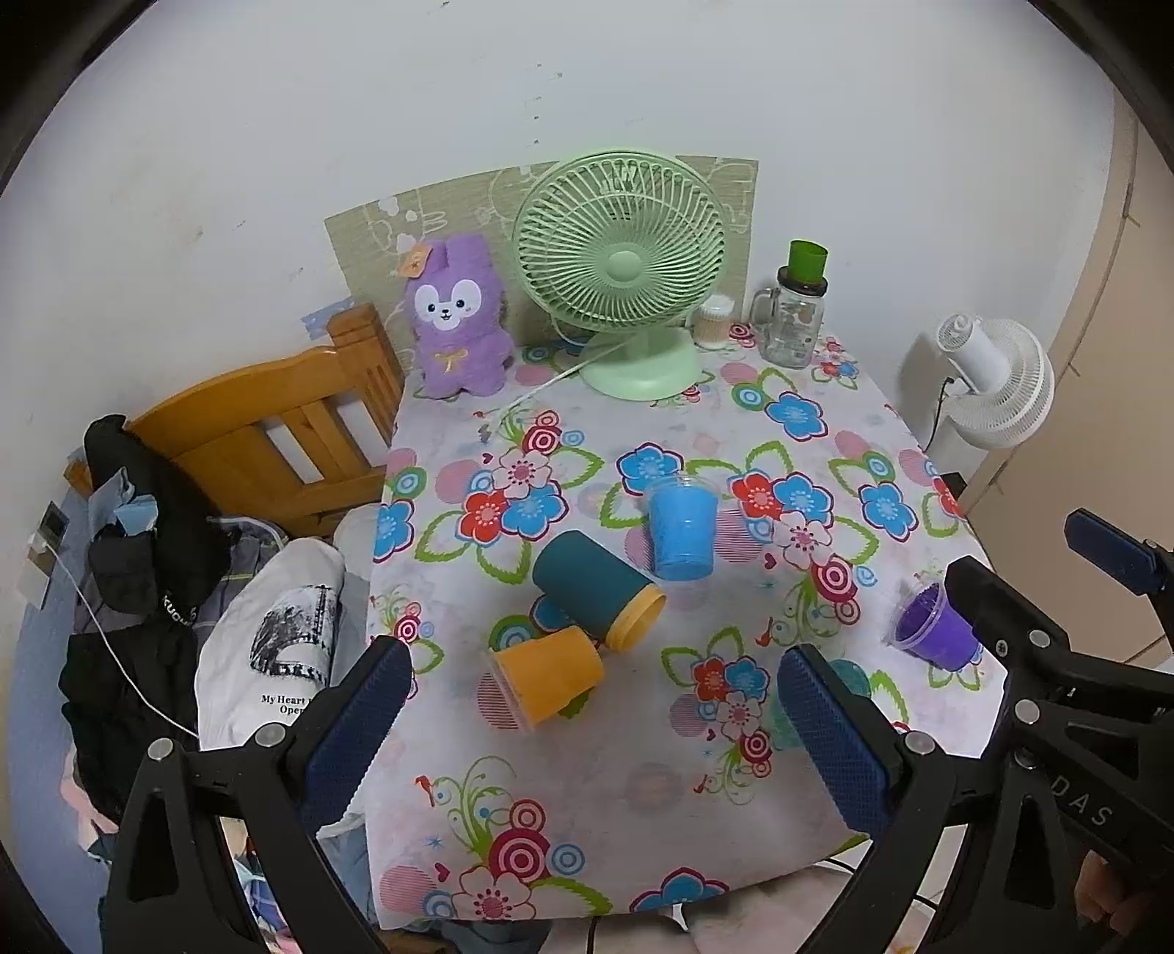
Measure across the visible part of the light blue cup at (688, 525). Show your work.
Real size ≈ 6.0 cm
Endpoints: (650, 530), (715, 523)
Size in pixels = √((715 - 650)² + (530 - 523)²) = 65 px
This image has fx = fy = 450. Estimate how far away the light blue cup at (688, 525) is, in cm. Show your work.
Depth = focal length × real size / size in pixels = 450 × 6.0 / 65 = 41.5 cm
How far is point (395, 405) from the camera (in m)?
0.649
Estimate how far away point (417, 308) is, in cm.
51.8
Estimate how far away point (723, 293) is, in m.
0.640
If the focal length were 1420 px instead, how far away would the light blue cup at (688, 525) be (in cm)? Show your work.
Depth = focal length × real size / size in pixels = 1420 × 6.0 / 65 = 131.1 cm
